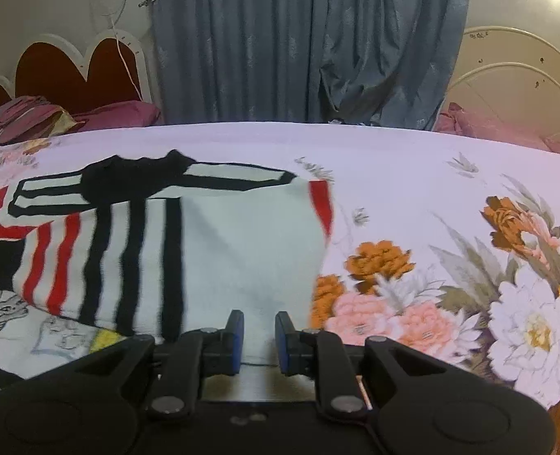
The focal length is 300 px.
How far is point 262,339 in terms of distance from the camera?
0.632 feet

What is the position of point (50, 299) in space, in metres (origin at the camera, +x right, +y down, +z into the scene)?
(-0.197, 0.059, 0.203)

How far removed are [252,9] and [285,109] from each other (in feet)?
1.773

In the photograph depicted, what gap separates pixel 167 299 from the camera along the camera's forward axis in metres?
0.217

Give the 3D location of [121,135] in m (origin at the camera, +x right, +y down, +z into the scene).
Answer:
(-0.270, -0.163, 0.459)

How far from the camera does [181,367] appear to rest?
70mm

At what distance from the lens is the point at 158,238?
26.4cm

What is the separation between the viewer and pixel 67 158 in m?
0.405

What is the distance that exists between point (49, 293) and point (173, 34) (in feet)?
4.744

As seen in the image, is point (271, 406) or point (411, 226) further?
point (411, 226)

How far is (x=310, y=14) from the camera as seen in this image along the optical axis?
3.739 ft

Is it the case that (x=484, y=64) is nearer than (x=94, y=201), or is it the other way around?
(x=94, y=201)

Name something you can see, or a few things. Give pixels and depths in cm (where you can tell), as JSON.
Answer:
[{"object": "cream headboard", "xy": [520, 82]}, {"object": "flowered bedsheet", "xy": [409, 160], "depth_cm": 39.2}, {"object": "red heart-shaped headboard", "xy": [73, 70], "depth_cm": 129.3}]

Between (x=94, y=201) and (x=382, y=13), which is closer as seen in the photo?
(x=94, y=201)

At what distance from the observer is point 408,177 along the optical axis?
1.180 ft

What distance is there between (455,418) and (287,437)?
0.035 m

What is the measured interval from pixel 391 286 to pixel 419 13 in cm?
138.6

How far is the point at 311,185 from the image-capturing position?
0.309m
